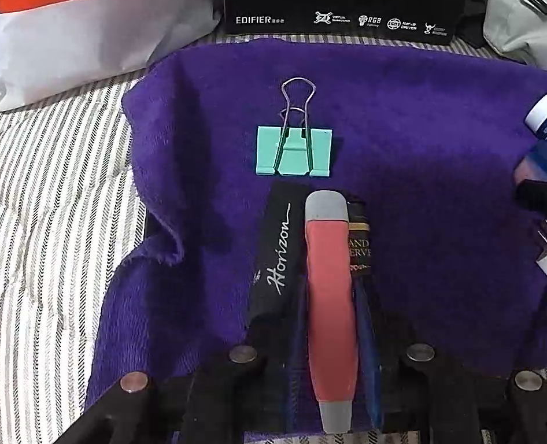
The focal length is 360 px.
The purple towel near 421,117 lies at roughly 223 mm from the camera.
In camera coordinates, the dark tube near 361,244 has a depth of 169 mm.
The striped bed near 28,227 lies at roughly 189 mm from the camera.
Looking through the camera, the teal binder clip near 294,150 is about 192 mm away.
